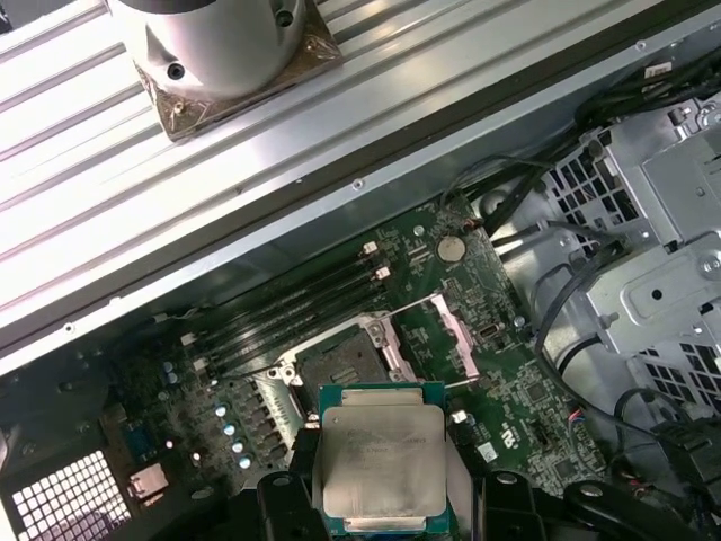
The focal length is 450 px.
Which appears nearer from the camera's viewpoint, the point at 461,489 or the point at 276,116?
the point at 461,489

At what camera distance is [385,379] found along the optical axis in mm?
327

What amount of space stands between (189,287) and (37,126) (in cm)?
24.2

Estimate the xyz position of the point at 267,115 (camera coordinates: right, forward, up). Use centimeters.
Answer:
(-7.5, 37.1, 13.3)

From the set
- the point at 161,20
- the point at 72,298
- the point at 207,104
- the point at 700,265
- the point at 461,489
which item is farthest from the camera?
the point at 207,104

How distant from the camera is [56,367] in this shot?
0.247m

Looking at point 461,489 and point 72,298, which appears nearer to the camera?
point 461,489

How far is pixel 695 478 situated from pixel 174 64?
0.446 m

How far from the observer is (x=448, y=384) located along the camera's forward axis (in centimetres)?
33.0

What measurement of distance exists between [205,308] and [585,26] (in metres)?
0.374

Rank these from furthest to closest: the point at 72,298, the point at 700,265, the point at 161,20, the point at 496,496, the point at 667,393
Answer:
the point at 667,393 → the point at 161,20 → the point at 700,265 → the point at 72,298 → the point at 496,496

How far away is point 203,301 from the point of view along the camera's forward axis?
0.323 meters

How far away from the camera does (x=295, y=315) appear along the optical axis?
0.334 metres

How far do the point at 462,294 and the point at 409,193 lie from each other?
0.092 meters

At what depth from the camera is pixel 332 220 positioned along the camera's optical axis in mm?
260

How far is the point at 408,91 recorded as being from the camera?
36.6 centimetres

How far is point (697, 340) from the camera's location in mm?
265

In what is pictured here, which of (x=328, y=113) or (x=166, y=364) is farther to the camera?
(x=328, y=113)

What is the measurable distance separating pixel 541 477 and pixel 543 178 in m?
0.224

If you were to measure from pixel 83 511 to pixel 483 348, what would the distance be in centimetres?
27.7

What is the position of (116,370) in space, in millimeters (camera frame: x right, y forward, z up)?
(-182, 335, -71)

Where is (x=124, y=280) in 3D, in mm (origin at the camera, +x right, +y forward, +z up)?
(-100, 190, -2)

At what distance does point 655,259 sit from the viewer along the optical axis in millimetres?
253
